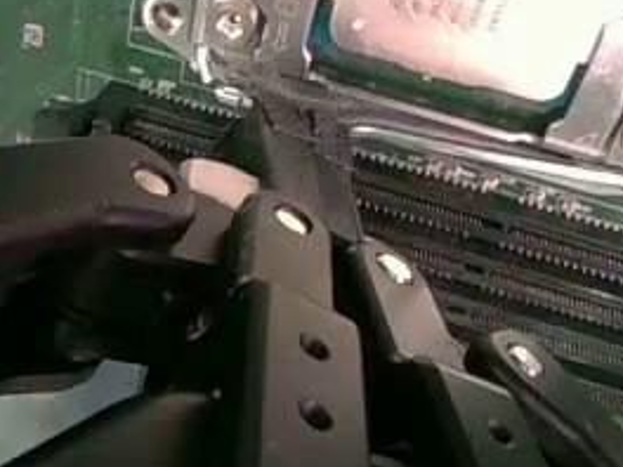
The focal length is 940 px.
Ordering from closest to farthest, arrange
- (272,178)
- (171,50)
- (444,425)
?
(444,425), (272,178), (171,50)

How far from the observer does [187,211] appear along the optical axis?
109mm

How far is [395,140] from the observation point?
0.166 meters

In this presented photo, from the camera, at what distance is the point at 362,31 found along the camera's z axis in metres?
0.150

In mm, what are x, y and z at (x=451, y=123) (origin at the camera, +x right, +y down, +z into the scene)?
(23, -18, 158)

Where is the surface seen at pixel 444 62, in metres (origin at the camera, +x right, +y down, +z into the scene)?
(0.021, -0.027, 0.150)

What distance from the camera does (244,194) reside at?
12.8 centimetres

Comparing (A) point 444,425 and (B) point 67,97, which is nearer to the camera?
(A) point 444,425

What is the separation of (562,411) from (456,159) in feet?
0.208

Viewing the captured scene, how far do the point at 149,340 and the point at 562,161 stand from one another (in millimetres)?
83

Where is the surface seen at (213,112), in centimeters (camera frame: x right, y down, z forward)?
(-1.8, -2.2, 17.1)

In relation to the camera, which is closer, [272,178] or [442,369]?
[442,369]

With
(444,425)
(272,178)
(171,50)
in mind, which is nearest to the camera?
(444,425)

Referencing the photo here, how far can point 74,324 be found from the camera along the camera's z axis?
0.344 feet

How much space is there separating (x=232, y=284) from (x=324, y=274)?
1.4 cm

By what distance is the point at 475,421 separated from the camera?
0.315 ft

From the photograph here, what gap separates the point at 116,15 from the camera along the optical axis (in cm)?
16.4

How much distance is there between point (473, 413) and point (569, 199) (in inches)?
3.14

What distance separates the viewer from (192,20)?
0.158m

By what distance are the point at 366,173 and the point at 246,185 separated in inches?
1.74

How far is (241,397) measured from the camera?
0.081m

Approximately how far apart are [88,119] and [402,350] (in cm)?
8.2
